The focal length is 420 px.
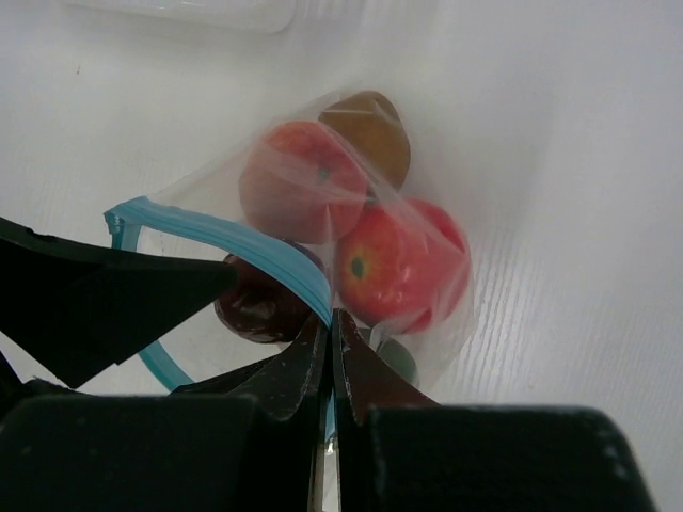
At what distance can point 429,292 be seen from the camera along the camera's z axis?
0.224 metres

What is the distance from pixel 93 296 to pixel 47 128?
25.5 centimetres

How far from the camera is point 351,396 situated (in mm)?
75

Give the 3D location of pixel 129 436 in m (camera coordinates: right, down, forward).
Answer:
(-0.016, 0.014, 0.032)

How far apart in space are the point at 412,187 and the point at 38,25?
0.310 m

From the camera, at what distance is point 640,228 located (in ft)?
0.893

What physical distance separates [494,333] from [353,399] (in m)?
0.238

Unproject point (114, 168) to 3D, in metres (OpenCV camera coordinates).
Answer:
(-0.172, -0.069, 0.314)

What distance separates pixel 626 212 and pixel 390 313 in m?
0.182

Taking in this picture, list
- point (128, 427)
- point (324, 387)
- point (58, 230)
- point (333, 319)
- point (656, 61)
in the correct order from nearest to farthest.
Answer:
1. point (128, 427)
2. point (324, 387)
3. point (333, 319)
4. point (656, 61)
5. point (58, 230)

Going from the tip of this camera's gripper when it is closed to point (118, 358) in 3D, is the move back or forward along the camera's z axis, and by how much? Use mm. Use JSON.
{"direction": "forward", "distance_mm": 20}

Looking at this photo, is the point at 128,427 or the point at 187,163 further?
the point at 187,163

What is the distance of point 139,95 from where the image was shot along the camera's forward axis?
0.310 metres

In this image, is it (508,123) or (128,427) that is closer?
(128,427)

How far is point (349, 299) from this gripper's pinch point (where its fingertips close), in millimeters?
73

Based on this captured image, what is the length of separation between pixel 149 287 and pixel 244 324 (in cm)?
6.1

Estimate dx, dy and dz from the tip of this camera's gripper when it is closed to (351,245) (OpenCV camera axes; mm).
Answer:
(9, -28, 74)

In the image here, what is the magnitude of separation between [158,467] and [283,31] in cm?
32.0

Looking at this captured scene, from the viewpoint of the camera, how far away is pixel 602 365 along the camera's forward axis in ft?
0.913

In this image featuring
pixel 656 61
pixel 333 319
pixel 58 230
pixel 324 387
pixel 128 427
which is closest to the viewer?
pixel 128 427

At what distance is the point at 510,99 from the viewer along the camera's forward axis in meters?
0.279

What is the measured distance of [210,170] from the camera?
29.9cm

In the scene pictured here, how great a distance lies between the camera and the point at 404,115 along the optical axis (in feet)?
0.944

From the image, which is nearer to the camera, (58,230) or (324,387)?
(324,387)

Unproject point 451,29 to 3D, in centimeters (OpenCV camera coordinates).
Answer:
(7.5, -15.7, 28.2)

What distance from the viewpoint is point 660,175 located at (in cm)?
27.0

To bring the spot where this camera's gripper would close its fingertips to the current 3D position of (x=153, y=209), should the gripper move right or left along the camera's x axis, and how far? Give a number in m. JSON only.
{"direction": "left", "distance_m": 0.060}
